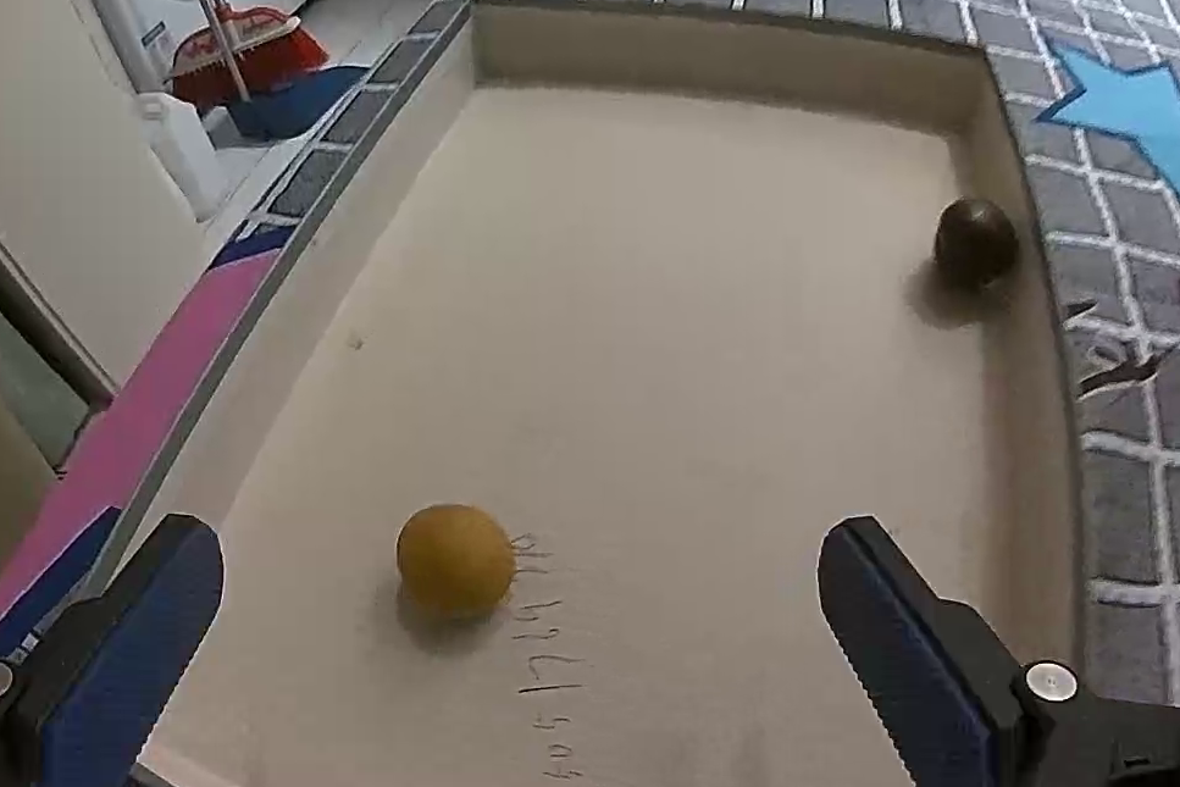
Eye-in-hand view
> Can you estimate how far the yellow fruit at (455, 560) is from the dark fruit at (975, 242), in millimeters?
Best guess: 164 millimeters.
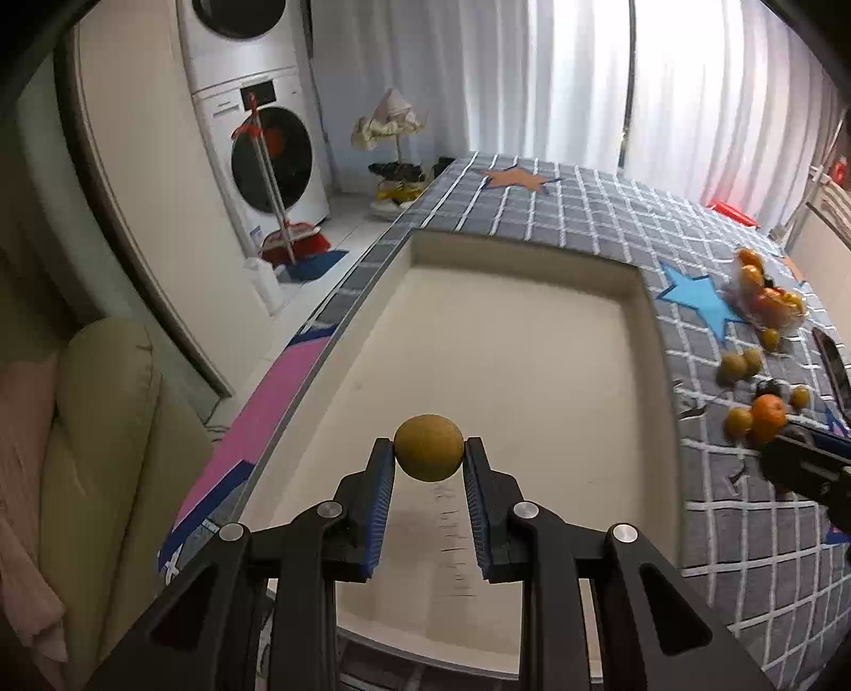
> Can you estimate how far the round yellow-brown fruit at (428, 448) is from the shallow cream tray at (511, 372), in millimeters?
Best guess: 117 millimeters.
